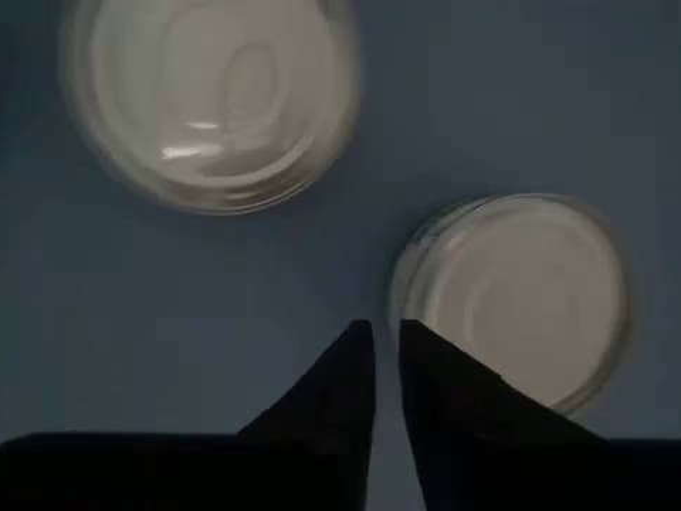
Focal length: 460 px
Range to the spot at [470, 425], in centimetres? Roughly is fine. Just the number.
6
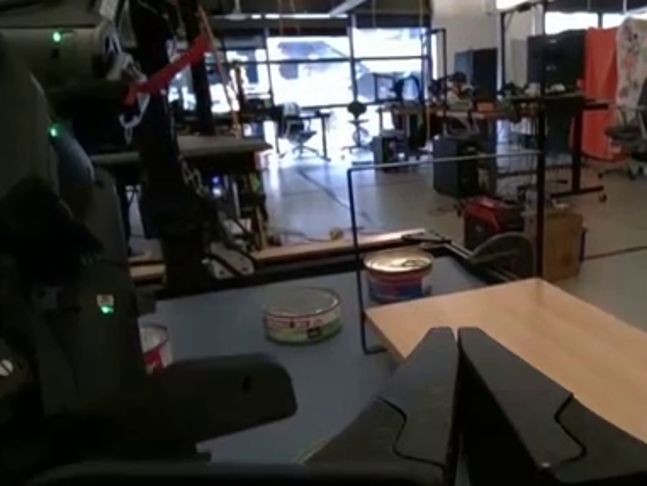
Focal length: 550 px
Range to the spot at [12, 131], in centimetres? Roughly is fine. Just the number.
19
